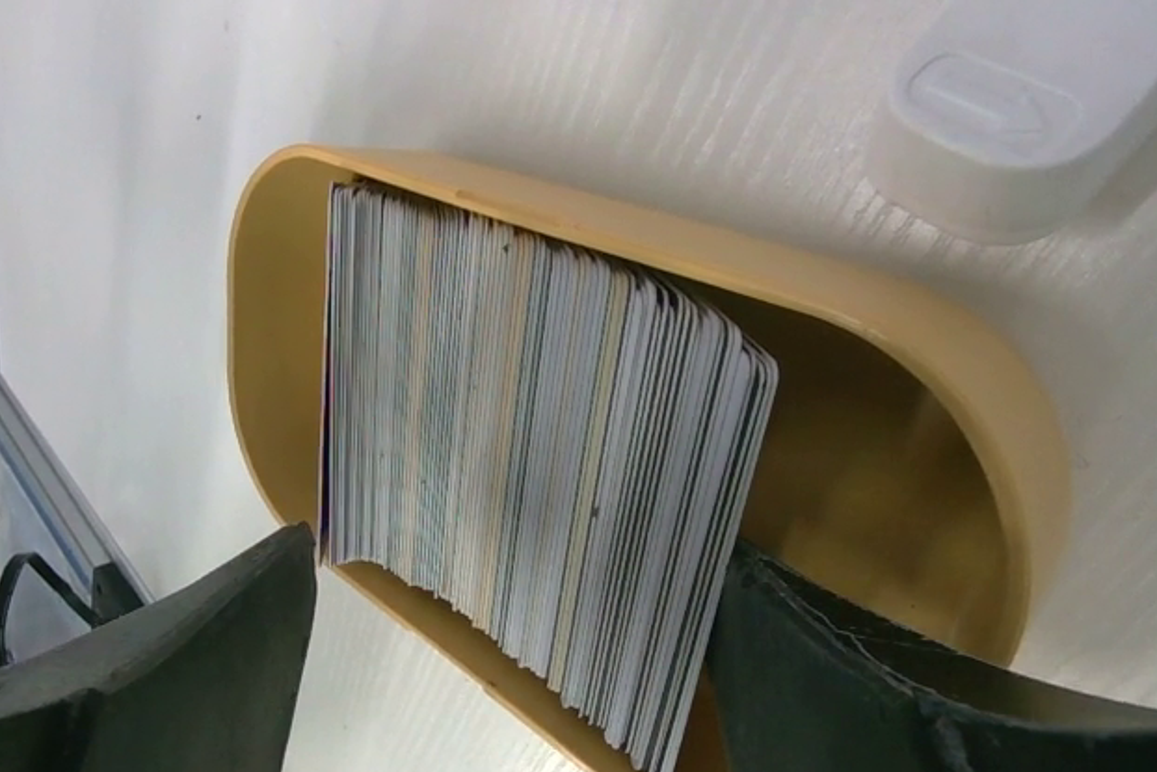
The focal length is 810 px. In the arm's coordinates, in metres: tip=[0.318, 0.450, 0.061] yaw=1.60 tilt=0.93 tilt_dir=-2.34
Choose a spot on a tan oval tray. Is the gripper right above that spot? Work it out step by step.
Tan oval tray: at (860, 465)
Spot straight below the gripper: (545, 521)
Error right in the image ≈ 0.046 m
Error up in the image ≈ 0.014 m
Image right, in the arm's axes = (cos(yaw), sin(yaw)) = (cos(1.60), sin(1.60)) = (-0.029, 1.000)
Image up, in the arm's axes = (-sin(yaw), cos(yaw)) = (-1.000, -0.029)
Move = error right × image right + error up × image up = 0.046 × (-0.029, 1.000) + 0.014 × (-1.000, -0.029) = (-0.015, 0.046) m
Target = tip + move = (0.318, 0.450) + (-0.015, 0.046) = (0.303, 0.496) m
Length of the move = √((-0.015)² + 0.046²) = 0.048 m
Lined up (within 0.02 m)? 0.048 ≥ 0.02, so no
